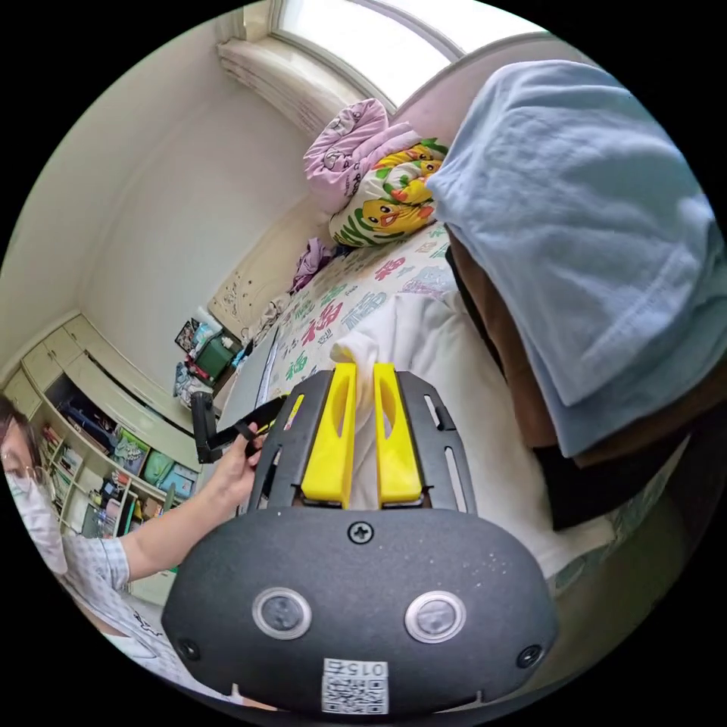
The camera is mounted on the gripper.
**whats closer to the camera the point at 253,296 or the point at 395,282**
the point at 395,282

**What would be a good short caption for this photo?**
A gripper works with fabric on a bed beside a pile of folded clothes.

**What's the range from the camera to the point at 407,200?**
around 68.4 centimetres

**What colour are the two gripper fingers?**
The gripper fingers are yellow.

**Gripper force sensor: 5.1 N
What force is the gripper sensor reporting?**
The gripper force sensor reports 5.1 N.

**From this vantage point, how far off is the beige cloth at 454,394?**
around 26.1 centimetres

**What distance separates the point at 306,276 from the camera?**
around 181.4 centimetres

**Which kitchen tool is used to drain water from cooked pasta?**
A colander

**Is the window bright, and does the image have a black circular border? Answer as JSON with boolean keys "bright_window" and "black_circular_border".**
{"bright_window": true, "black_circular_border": true}

